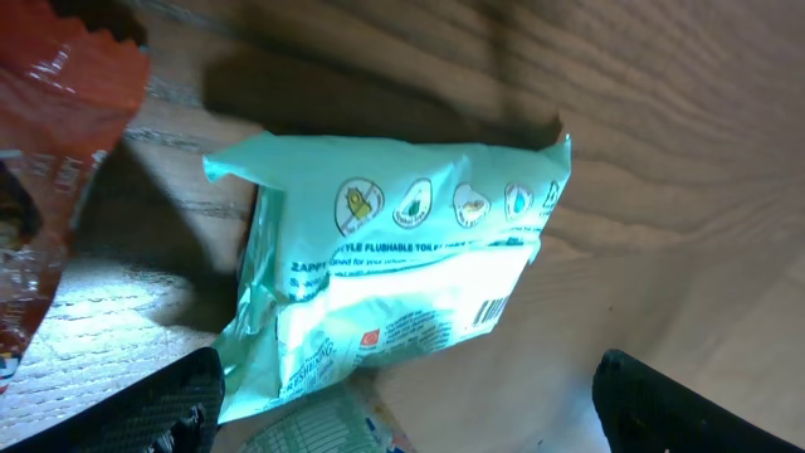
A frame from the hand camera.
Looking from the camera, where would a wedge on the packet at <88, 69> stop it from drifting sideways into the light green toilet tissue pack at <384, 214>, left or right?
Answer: right
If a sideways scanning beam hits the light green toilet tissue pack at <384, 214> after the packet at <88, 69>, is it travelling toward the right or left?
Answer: right
